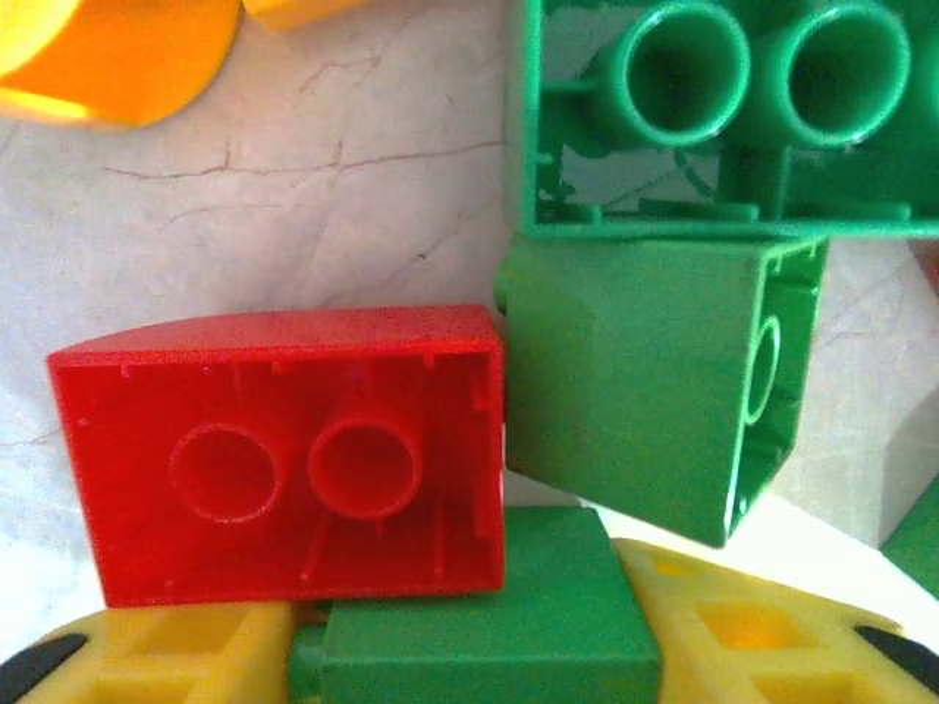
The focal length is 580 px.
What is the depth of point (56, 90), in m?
0.053
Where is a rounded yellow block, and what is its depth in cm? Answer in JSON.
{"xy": [82, 62], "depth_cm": 5.1}
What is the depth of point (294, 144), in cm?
7.6
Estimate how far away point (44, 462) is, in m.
0.088
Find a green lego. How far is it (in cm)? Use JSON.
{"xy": [660, 352], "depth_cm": 5.8}
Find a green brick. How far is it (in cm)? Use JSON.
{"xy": [911, 549], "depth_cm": 9.4}
